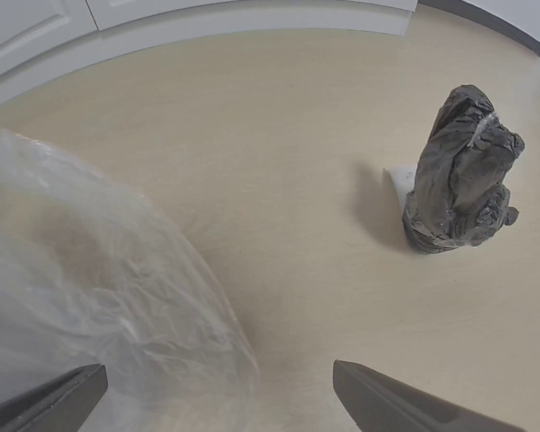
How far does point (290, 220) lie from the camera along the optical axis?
0.28 m

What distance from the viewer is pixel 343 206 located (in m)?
0.29

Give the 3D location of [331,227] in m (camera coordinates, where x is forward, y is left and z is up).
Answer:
(0.277, -0.069, -0.012)

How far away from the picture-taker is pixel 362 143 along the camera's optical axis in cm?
35.2

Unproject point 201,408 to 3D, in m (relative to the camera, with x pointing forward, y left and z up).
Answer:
(0.175, 0.054, -0.170)

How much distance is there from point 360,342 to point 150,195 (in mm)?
286

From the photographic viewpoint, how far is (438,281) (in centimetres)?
25.3

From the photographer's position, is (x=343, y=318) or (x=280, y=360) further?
(x=343, y=318)

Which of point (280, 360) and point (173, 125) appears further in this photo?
point (173, 125)

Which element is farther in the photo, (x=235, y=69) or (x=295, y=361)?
(x=235, y=69)

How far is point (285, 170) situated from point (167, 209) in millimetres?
152

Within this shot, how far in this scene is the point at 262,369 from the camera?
0.20 meters

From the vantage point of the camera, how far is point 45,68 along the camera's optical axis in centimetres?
44.1

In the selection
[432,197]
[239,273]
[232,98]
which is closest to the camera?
[432,197]

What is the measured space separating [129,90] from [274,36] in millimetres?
357

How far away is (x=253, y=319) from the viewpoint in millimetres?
221

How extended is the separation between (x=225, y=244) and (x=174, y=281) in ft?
0.22

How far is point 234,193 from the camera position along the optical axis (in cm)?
29.3

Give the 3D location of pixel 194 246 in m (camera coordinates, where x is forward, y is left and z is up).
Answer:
(0.254, 0.079, -0.032)

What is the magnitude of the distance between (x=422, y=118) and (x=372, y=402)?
0.47m

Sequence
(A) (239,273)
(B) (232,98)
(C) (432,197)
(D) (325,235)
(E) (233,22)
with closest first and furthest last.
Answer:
(C) (432,197) → (A) (239,273) → (D) (325,235) → (B) (232,98) → (E) (233,22)

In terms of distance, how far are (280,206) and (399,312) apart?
0.17 meters

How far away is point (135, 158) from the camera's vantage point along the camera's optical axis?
318 mm
